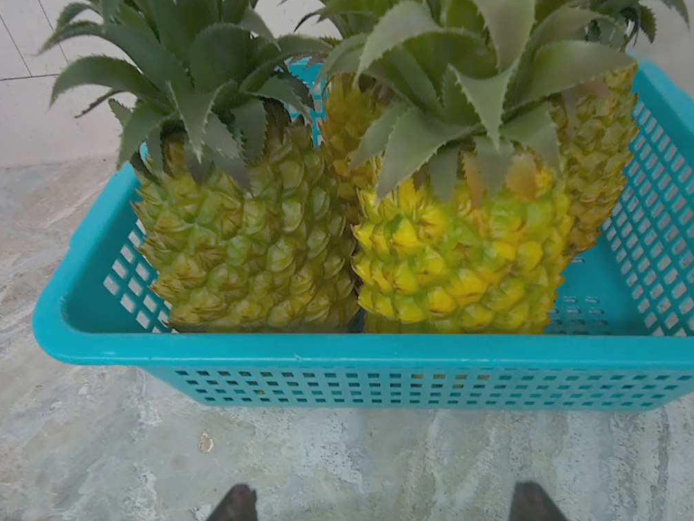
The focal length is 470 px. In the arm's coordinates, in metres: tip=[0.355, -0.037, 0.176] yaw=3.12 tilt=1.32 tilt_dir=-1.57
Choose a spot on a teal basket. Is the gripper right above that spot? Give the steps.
Teal basket: at (443, 352)
Spot straight below the gripper: below the picture
Error right in the picture ≈ 0.019 m
Error up in the picture ≈ 0.074 m
Picture right, in the arm's axes = (cos(yaw), sin(yaw)) = (cos(3.12), sin(3.12)) = (-1.000, 0.022)
Picture up, in the arm's axes = (-sin(yaw), cos(yaw)) = (-0.022, -1.000)
Move = error right * picture right + error up * picture up = 0.019 * (-1.000, 0.022) + 0.074 * (-0.022, -1.000) = (-0.021, -0.074) m
Goal = tip + move = (0.355, -0.037) + (-0.021, -0.074) = (0.334, -0.111) m
Distance to move = sqrt((-0.021)^2 + (-0.074)^2) = 0.077 m
Lined up (within 0.02 m)? 0.077 >= 0.02, so no
